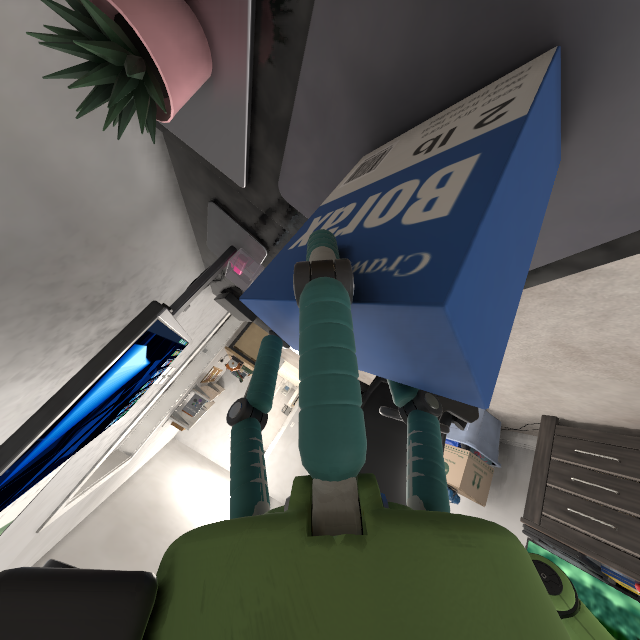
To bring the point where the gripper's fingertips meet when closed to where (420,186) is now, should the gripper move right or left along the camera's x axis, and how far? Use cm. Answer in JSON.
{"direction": "right", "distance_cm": 4.1}

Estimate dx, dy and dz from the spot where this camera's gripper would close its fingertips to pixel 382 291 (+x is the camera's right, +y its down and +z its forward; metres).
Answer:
(0.015, -0.010, -0.060)

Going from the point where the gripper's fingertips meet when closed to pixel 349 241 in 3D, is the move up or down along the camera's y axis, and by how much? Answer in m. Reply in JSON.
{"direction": "up", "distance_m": 0.038}

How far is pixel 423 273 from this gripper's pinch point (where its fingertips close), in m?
0.072

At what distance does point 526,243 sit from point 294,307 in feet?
0.360

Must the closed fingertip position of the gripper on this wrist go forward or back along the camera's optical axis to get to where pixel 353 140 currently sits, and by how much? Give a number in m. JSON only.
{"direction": "forward", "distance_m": 0.090}

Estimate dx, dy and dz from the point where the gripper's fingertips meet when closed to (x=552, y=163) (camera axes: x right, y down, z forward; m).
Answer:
(0.128, -0.090, 0.001)

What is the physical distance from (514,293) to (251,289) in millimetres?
137

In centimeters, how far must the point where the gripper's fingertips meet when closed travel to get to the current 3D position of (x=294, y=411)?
625.5

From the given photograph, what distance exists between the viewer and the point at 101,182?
37.6 centimetres

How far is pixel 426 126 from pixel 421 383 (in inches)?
6.92

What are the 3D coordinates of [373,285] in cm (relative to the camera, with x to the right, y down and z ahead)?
(1.8, -1.1, 7.8)

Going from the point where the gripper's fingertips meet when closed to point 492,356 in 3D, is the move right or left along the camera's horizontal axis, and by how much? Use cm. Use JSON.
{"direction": "right", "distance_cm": 5.9}

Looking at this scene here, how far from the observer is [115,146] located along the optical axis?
14.15 inches

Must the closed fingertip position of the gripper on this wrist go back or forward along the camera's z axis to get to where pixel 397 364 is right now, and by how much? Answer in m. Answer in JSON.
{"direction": "back", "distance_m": 0.034}

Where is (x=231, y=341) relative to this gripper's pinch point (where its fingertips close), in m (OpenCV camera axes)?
(-1.154, 0.278, 2.919)

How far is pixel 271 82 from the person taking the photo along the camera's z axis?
22.4cm

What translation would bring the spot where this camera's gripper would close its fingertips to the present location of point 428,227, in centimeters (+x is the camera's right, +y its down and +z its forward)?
(3.3, -3.3, -5.2)

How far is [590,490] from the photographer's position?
4.473ft

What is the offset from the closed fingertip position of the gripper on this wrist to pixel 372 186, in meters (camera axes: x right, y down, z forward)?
(0.028, -0.084, 0.013)
